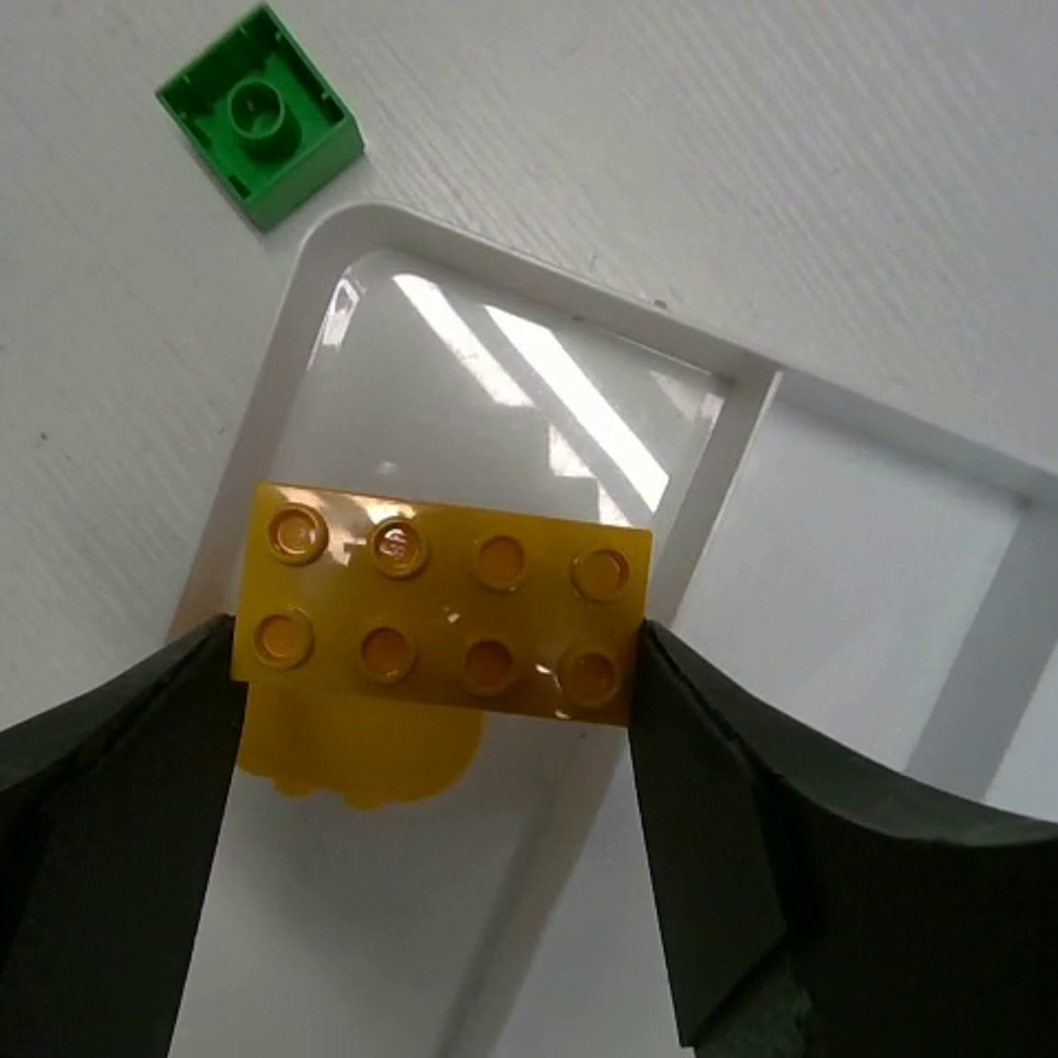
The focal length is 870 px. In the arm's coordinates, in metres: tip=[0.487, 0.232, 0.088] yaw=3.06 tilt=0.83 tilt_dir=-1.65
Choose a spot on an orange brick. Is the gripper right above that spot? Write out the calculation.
Orange brick: at (444, 629)
Going straight down, the gripper lands at: (438, 638)
Gap right in the picture ≈ 0.002 m
Gap up in the picture ≈ 0.004 m
Picture right, in the arm's axes = (cos(yaw), sin(yaw)) = (cos(3.06), sin(3.06)) = (-0.997, 0.082)
Picture up, in the arm's axes = (-sin(yaw), cos(yaw)) = (-0.082, -0.997)
Move = gap right · picture right + gap up · picture up = 0.002 · (-0.997, 0.082) + 0.004 · (-0.082, -0.997) = (-0.002, -0.004) m
Goal = tip + move = (0.487, 0.232) + (-0.002, -0.004) = (0.485, 0.228) m
Length of the move = √((-0.002)² + (-0.004)²) = 0.004 m
Lined up (within 0.02 m)? 0.004 < 0.02, so yes
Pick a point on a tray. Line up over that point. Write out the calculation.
Tray: at (739, 397)
Going straight down, the gripper lands at: (438, 638)
Gap right in the picture ≈ 0.068 m
Gap up in the picture ≈ 0.048 m
Picture right, in the arm's axes = (cos(yaw), sin(yaw)) = (cos(3.06), sin(3.06)) = (-0.997, 0.082)
Picture up, in the arm's axes = (-sin(yaw), cos(yaw)) = (-0.082, -0.997)
Move = gap right · picture right + gap up · picture up = 0.068 · (-0.997, 0.082) + 0.048 · (-0.082, -0.997) = (-0.072, -0.042) m
Goal = tip + move = (0.487, 0.232) + (-0.072, -0.042) = (0.415, 0.190) m
Length of the move = √((-0.072)² + (-0.042)²) = 0.083 m
Lined up before the move (within 0.02 m)? 0.083 ≥ 0.02, so no
